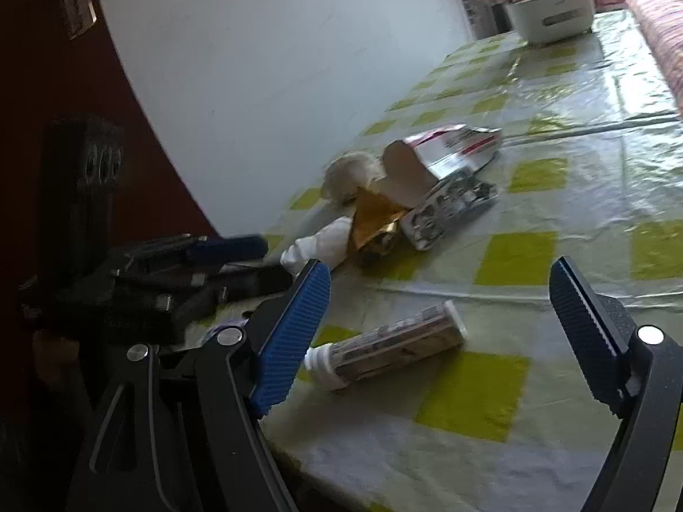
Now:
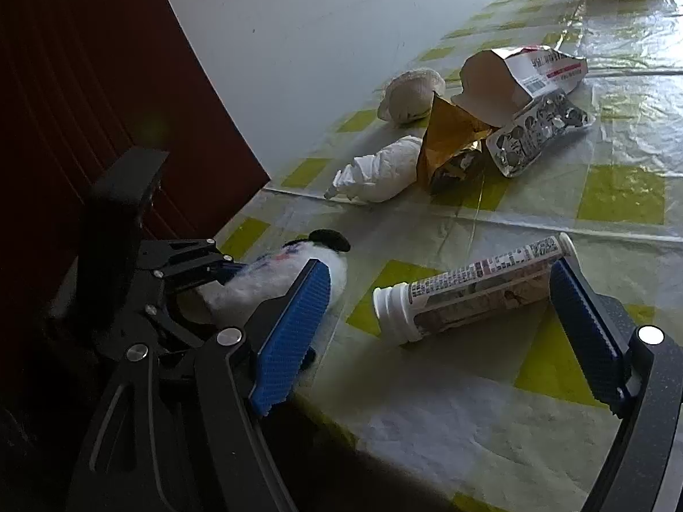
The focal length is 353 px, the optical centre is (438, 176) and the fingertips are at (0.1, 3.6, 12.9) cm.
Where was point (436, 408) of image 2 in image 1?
[357, 439]
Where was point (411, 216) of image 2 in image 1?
[344, 288]
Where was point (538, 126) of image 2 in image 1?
[449, 203]
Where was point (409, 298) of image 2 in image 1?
[331, 355]
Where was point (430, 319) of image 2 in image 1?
[348, 370]
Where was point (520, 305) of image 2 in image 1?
[417, 359]
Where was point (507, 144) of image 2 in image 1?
[421, 222]
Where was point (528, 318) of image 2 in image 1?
[426, 368]
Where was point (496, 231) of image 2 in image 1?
[408, 298]
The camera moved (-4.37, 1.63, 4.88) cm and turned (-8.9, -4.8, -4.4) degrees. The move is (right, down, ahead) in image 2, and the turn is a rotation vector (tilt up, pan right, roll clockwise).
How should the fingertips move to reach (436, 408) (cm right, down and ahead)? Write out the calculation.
Same point in image 1: (357, 439)
Lens distortion: too large to triangulate
Depth by eye ≈ 14.0 cm
Right of the camera ≈ -0.1 cm
Down from the camera ≈ 11.0 cm
Offset = (right, down, depth) - fingertips = (-0.1, 11.0, 14.0) - (0.1, 3.6, 12.9) = (-0.2, 7.4, 1.1) cm
Between the fingers? no
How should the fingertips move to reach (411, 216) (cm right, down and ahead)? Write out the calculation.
Same point in image 1: (344, 288)
Lens distortion: too large to triangulate
Depth by eye ≈ 26.5 cm
Right of the camera = (x - centre x) × depth / focal length = (411 - 438) × 26.5 / 353 = -2.0 cm
Down from the camera = (y - centre y) × depth / focal length = (216 - 176) × 26.5 / 353 = 3.0 cm
Offset = (right, down, depth) - fingertips = (-2.0, 3.0, 26.5) - (0.1, 3.6, 12.9) = (-2.1, -0.6, 13.6) cm
Between the fingers? no
